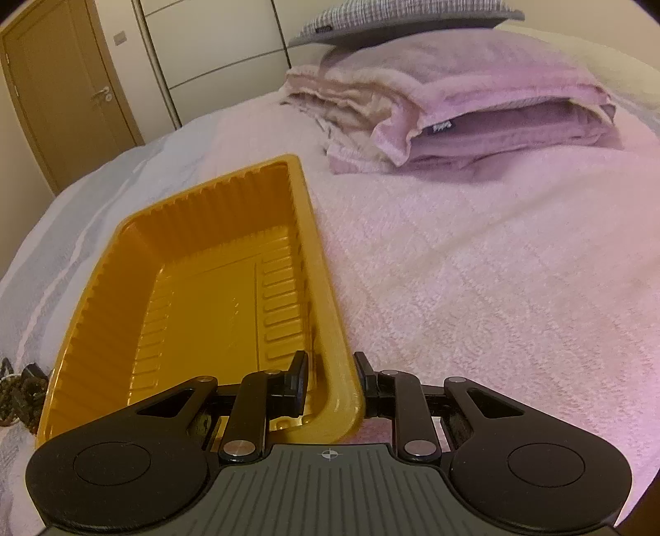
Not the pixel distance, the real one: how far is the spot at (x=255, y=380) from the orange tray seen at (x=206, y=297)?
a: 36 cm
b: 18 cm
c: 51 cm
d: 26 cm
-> b
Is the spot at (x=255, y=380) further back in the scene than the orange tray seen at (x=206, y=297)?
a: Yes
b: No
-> b
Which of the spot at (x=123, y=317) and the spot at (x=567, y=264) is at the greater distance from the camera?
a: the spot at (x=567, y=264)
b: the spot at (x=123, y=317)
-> b
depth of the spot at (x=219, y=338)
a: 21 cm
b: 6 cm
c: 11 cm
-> a
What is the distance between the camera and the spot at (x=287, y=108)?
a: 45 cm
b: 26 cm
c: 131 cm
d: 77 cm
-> d
